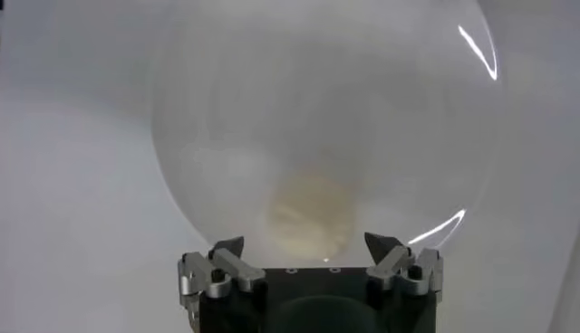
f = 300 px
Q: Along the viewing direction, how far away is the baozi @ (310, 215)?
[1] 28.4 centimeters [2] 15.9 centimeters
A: [1]
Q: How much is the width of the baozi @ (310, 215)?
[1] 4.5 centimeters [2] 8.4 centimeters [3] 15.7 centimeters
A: [2]
